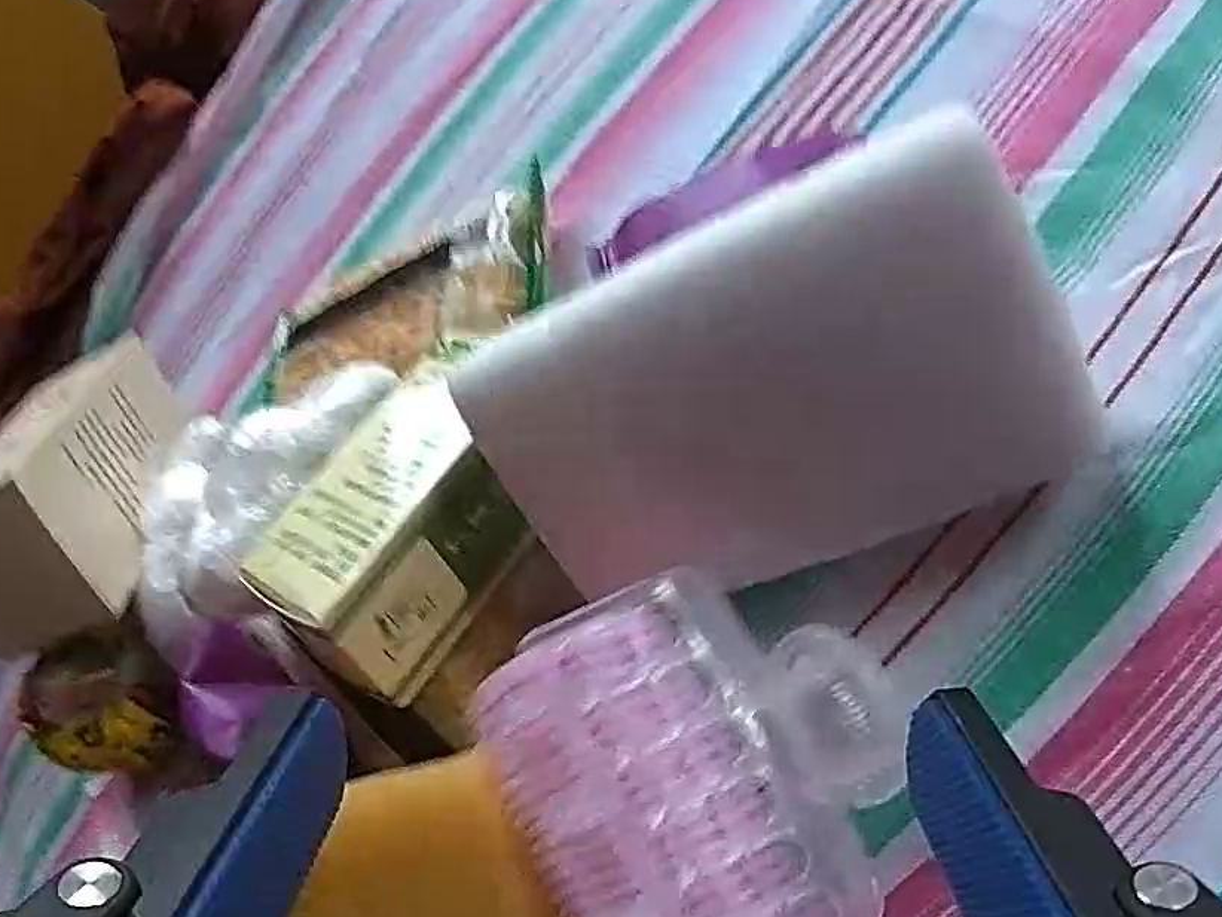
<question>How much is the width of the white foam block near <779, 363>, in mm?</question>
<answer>59mm.</answer>
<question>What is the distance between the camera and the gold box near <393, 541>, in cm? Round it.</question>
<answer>16cm.</answer>
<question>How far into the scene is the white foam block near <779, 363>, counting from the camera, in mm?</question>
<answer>135mm.</answer>
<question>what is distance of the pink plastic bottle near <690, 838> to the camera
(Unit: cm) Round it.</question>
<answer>12cm.</answer>
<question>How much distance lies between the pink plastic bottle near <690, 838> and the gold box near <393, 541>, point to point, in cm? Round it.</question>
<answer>8cm.</answer>
